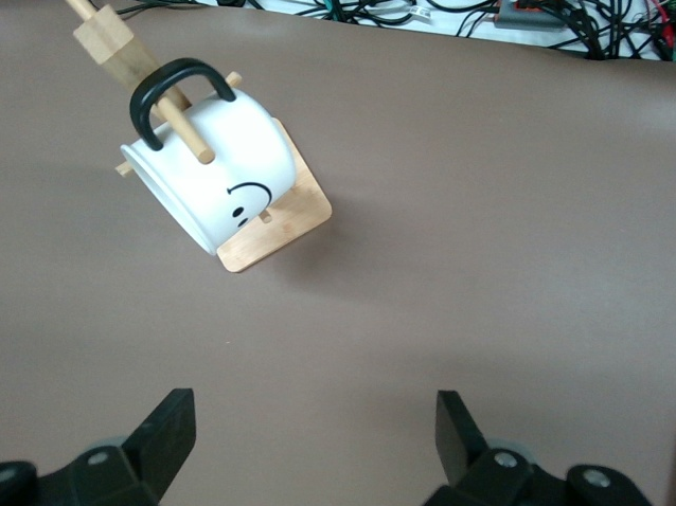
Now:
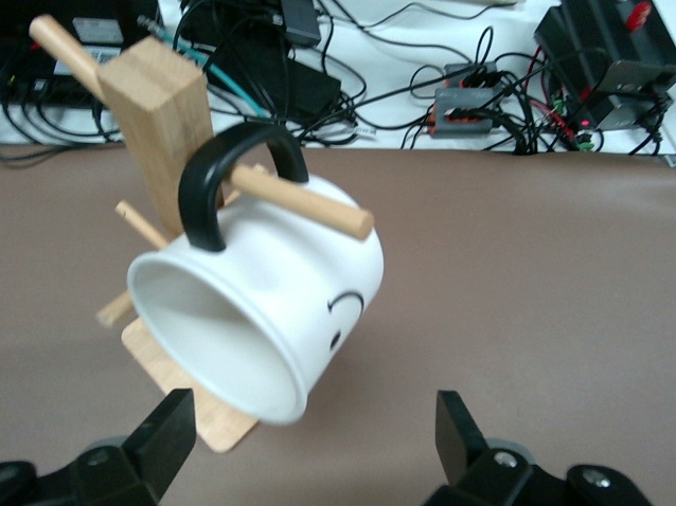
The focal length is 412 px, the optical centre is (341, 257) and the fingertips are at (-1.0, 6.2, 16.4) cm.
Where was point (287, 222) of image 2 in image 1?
[205, 134]
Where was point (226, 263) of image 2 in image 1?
[159, 158]
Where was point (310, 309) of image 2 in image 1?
[212, 191]
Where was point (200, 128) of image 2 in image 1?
[146, 66]
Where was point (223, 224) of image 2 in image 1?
[162, 132]
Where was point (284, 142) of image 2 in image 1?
[208, 76]
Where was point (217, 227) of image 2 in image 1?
[153, 135]
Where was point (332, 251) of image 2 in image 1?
[232, 159]
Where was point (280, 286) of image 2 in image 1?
[192, 175]
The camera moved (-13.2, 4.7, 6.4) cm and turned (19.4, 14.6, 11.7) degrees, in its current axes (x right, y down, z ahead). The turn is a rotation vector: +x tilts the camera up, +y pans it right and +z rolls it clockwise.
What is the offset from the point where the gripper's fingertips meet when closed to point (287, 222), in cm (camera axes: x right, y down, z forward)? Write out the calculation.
In image 1: (205, 134)
Lens distortion: small
With the camera's turn undone = (205, 134) rotated by (-19.4, -14.6, -11.7) degrees = (71, 315)
Disparity in x = 71 - 287 = -216 px
Pixels from centre = 71 - 341 = -270 px
Depth = (focal length * move right - pixels from centre * move ahead) / disparity = (412 * (-13.2) - (-270) * 6.4) / (-216) = (-5438.4 - (-1728)) / (-216) = -3710.4 / (-216) = 17.2 cm
Right of the camera = (x - centre x) * depth / focal length = (287 - 341) * 17.2 / 412 = -2.3 cm
Down from the camera = (y - centre y) * depth / focal length = (222 - 257) * 17.2 / 412 = -1.5 cm
From the fingertips = (right, down, depth) - fingertips = (-2.3, -1.5, 17.2) - (-1.0, 6.2, 16.4) = (-1.3, -7.7, 0.8) cm
Between the fingers? no
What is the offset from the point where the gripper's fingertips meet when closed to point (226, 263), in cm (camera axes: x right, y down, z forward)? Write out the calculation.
In image 1: (159, 158)
Lens distortion: small
With the camera's turn undone = (159, 158) rotated by (-19.4, -14.6, -11.7) degrees = (12, 352)
Disparity in x = 12 - 226 = -214 px
Pixels from centre = 12 - 341 = -329 px
Depth = (focal length * move right - pixels from centre * move ahead) / disparity = (412 * (-13.2) - (-329) * 6.4) / (-214) = (-5438.4 - (-2105.6)) / (-214) = -3332.8 / (-214) = 15.6 cm
Right of the camera = (x - centre x) * depth / focal length = (226 - 341) * 15.6 / 412 = -4.4 cm
Down from the camera = (y - centre y) * depth / focal length = (263 - 257) * 15.6 / 412 = 0.2 cm
From the fingertips = (right, down, depth) - fingertips = (-4.4, 0.2, 15.6) - (-1.0, 6.2, 16.4) = (-3.4, -6.0, -0.8) cm
Between the fingers? no
